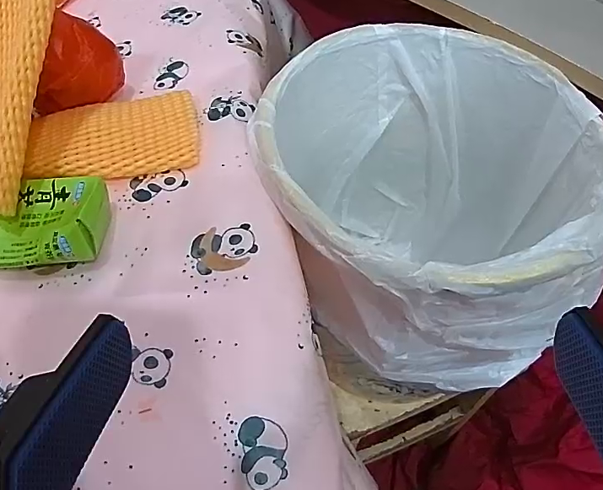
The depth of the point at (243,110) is 34.1 centimetres.
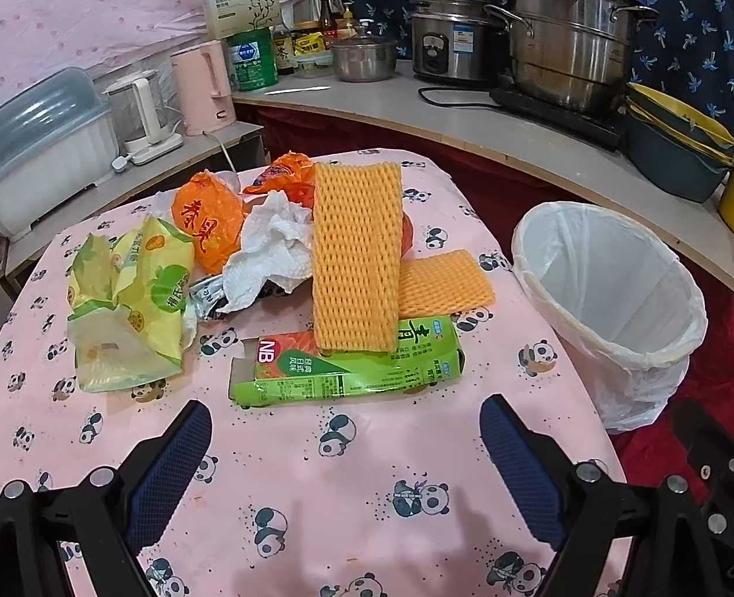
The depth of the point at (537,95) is 56.9 centimetres.
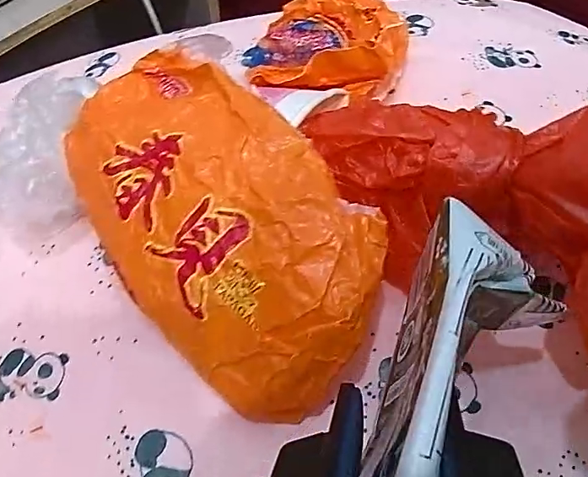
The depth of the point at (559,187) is 15.2 centimetres.
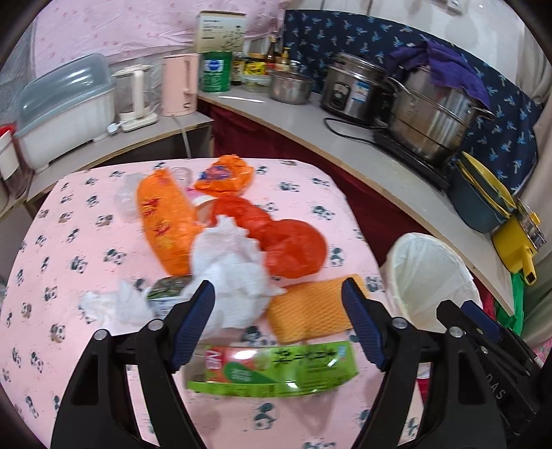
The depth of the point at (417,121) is 44.8 centimetres.
